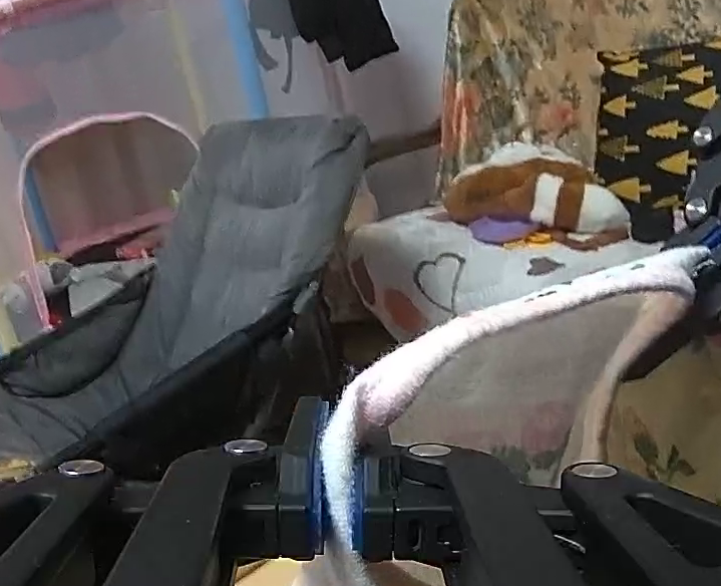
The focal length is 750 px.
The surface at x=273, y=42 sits 178 cm from the camera.
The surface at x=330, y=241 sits 110 cm from the camera.
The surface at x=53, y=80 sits 137 cm from the camera.
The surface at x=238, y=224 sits 131 cm from the camera.
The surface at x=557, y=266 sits 123 cm from the camera.
